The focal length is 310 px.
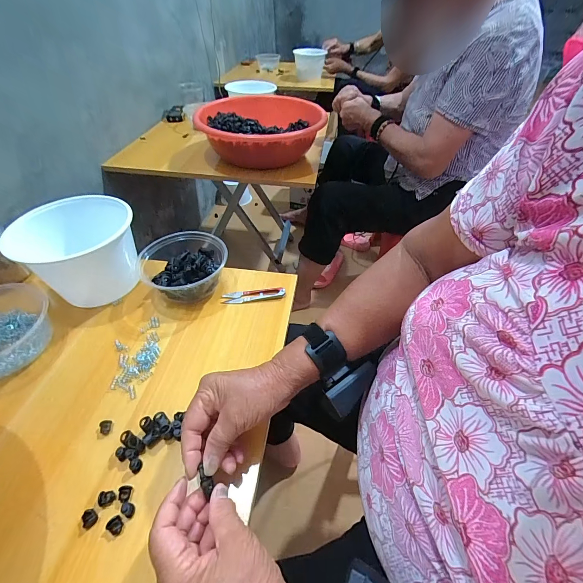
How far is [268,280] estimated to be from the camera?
522mm

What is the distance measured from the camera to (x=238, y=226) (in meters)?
1.447

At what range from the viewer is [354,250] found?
4.444 feet

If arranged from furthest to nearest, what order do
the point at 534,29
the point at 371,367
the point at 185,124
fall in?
the point at 185,124 → the point at 534,29 → the point at 371,367

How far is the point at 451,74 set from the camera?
687 millimetres

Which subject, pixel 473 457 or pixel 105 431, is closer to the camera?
pixel 473 457

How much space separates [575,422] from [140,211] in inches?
46.48

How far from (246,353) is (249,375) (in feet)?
0.388

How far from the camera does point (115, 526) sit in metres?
0.290

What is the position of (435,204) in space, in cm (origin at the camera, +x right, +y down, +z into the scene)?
(40.1, -24.3, 85.3)

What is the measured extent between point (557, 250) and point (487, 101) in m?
0.680

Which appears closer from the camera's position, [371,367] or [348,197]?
[371,367]

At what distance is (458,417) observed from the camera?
19.9cm

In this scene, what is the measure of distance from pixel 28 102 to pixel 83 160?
0.482 feet

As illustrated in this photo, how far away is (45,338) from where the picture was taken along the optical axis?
1.411 ft

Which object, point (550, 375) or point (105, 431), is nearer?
point (550, 375)

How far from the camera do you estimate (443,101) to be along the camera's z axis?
711 mm

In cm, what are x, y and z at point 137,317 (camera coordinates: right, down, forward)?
(-23.4, 4.0, 46.5)

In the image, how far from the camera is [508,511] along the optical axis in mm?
164

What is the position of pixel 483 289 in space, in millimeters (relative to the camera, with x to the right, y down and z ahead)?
(131, -1, 208)

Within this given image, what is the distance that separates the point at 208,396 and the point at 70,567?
0.185 metres

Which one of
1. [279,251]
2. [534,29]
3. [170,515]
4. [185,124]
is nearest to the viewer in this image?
[170,515]

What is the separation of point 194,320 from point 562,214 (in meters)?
0.429
